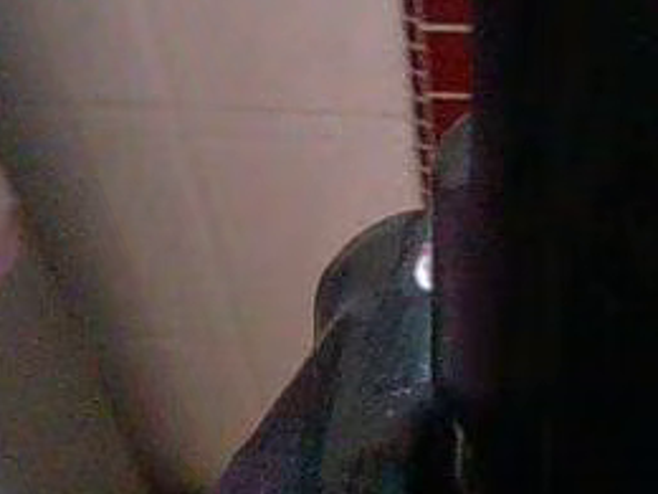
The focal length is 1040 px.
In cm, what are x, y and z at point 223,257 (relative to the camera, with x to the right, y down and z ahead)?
(-8.6, 0.8, 90.3)

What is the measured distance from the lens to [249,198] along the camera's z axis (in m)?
0.854

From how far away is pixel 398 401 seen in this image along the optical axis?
0.067 metres

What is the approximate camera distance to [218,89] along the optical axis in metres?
0.795

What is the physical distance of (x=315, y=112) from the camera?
2.556 ft

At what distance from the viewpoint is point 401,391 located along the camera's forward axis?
67 mm

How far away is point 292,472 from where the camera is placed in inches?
2.52

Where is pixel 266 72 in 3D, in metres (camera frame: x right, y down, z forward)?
(-0.043, -0.128, 0.769)

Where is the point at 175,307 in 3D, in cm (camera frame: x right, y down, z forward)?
(-13.2, 5.3, 95.8)

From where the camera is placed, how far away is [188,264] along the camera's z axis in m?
0.920

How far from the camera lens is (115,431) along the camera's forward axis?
0.929 m

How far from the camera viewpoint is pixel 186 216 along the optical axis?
0.887 meters
